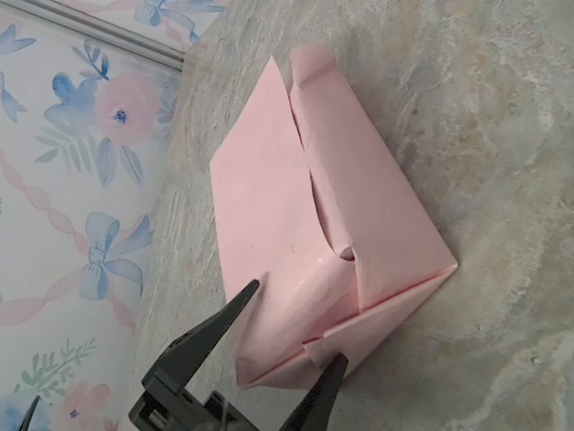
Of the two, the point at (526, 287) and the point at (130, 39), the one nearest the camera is the point at (526, 287).
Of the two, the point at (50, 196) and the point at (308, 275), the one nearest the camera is the point at (308, 275).
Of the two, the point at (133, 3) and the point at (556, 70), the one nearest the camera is the point at (556, 70).
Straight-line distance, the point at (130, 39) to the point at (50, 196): 329 millimetres.
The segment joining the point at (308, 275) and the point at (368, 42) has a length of 234 millimetres.
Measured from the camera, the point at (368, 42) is 442 millimetres away.
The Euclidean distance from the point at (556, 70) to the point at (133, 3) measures 765 millimetres.
